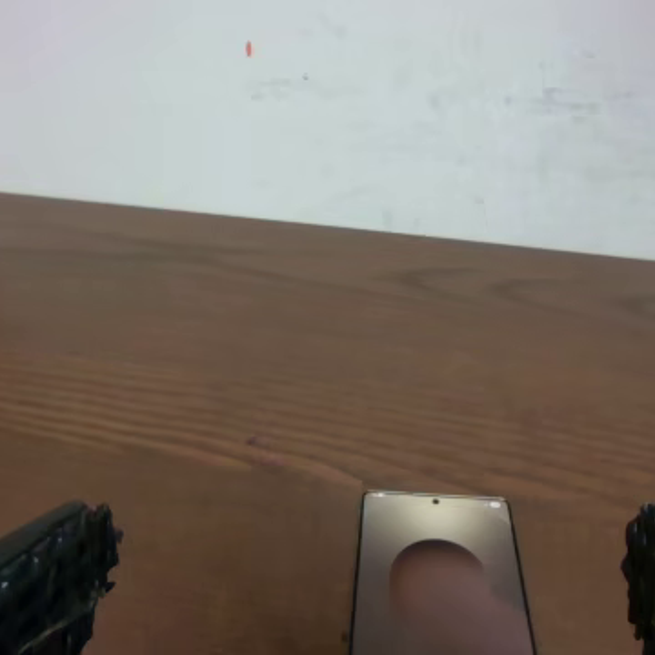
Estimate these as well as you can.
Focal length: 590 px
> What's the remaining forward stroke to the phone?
11.4 centimeters.
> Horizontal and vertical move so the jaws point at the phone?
Right 3.0 centimeters; down 15.6 centimeters.
